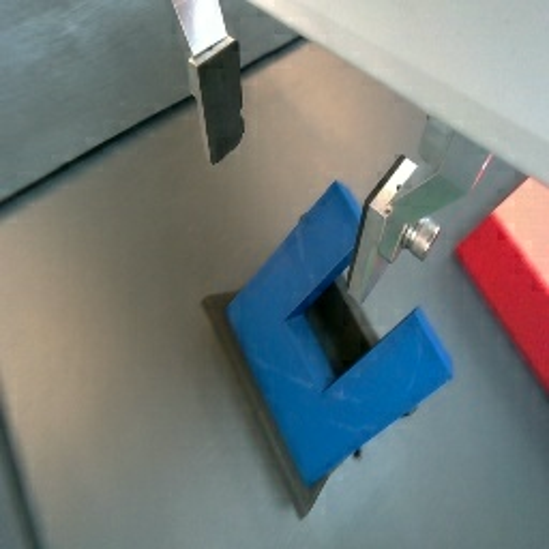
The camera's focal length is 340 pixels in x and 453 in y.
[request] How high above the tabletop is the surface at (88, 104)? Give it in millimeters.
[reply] Its height is 25 millimetres.
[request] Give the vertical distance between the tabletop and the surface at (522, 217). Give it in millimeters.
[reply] Its height is 54 millimetres.
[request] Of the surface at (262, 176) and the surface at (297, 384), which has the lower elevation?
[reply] It's the surface at (262, 176).
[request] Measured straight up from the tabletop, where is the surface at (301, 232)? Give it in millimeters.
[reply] Its height is 74 millimetres.
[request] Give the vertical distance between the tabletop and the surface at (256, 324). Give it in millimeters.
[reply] Its height is 41 millimetres.
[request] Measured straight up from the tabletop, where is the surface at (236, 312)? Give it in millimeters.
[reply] It's 35 millimetres up.
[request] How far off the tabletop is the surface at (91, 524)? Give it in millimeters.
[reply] It's 0 millimetres up.
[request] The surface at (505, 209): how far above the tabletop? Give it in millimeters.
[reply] It's 53 millimetres up.
